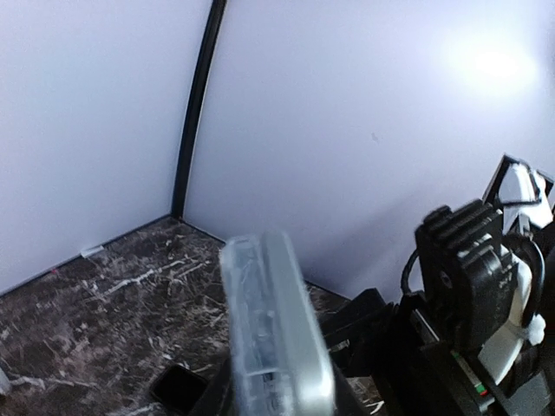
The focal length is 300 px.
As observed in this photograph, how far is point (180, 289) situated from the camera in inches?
23.81

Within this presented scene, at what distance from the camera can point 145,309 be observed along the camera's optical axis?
52.1 cm

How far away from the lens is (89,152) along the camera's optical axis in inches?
21.85

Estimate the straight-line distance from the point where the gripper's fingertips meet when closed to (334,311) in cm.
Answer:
62.1

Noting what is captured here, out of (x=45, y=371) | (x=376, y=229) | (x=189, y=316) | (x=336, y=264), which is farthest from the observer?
(x=336, y=264)

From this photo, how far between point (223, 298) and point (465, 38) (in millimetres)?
794

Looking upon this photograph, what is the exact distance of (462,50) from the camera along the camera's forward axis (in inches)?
19.59

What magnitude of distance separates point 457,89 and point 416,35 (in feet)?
0.496

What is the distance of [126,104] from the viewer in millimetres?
600

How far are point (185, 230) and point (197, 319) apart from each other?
34.1 cm

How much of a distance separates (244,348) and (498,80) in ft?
2.386

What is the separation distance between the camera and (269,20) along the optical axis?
665 mm

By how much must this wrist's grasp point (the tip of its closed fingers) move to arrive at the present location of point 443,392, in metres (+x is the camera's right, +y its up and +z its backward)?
(0.075, -0.028, -0.007)

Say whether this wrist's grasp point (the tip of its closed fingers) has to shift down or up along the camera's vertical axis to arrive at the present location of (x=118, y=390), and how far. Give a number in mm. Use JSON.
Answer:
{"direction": "down", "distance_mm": 219}

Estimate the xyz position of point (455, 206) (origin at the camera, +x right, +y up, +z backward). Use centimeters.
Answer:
(43.6, 0.7, -60.6)

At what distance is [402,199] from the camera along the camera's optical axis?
0.658 meters

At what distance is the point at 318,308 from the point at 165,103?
0.643 metres

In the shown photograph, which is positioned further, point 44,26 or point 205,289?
point 205,289

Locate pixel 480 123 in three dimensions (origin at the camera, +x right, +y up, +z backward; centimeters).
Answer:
(46.9, 19.2, -52.9)

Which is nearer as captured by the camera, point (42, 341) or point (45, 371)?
point (45, 371)

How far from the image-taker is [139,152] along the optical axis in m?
0.698

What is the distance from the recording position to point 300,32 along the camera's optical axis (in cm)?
64.4

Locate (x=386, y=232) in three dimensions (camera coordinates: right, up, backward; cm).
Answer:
(28.8, -5.7, -69.8)

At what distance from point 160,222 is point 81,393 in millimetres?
561

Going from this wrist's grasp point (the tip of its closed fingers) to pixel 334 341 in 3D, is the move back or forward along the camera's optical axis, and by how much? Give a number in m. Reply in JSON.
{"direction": "forward", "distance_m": 0.053}

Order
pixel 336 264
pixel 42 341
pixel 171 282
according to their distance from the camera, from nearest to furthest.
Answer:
pixel 42 341
pixel 171 282
pixel 336 264

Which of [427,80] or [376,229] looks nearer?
[427,80]
